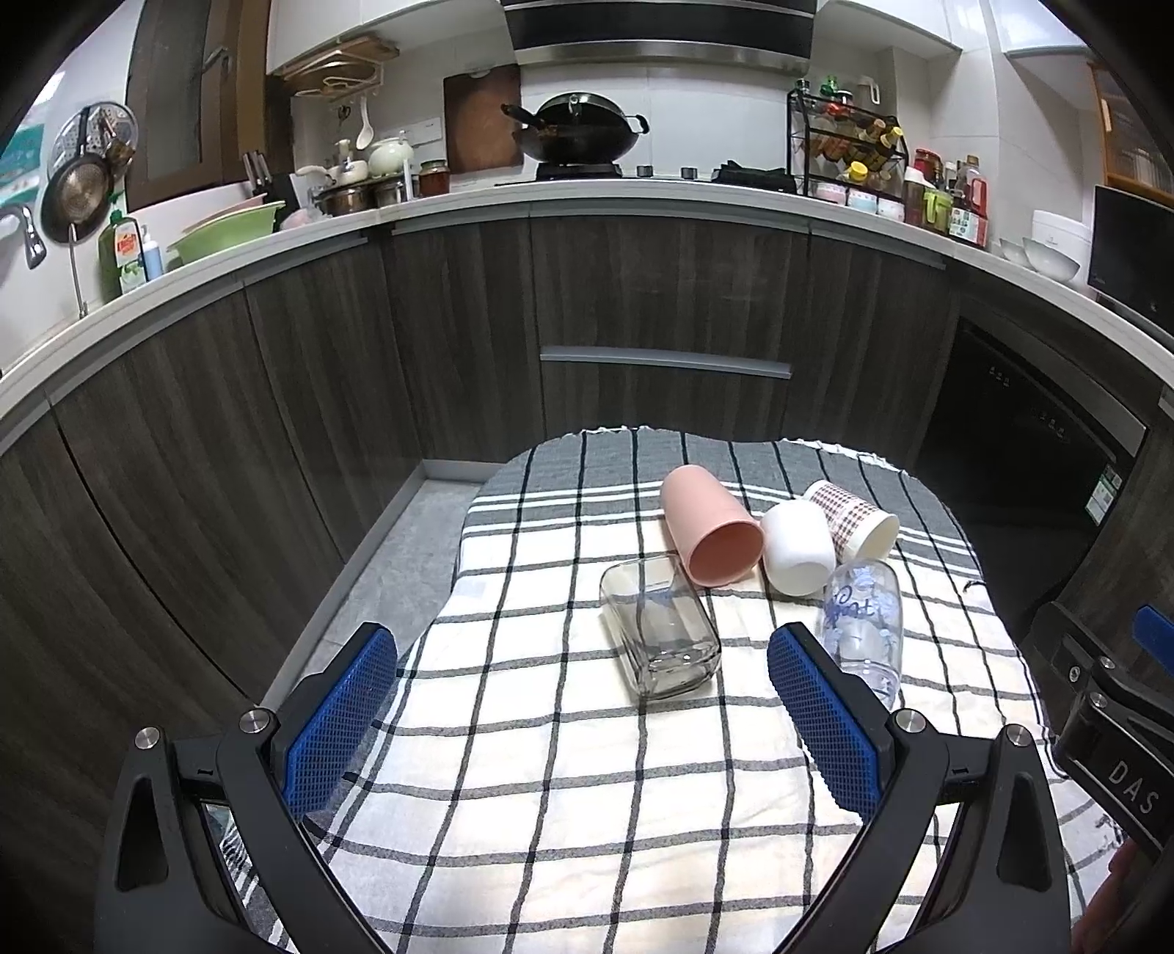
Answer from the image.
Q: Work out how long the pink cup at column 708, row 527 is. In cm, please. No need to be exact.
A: 12 cm
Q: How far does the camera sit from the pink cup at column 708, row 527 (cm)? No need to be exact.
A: 35 cm
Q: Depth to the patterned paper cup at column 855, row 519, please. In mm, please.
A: 360 mm
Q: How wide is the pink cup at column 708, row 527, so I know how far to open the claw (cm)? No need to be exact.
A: 7 cm
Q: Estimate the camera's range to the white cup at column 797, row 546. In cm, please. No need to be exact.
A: 34 cm
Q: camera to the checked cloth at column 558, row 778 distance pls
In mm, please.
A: 255 mm
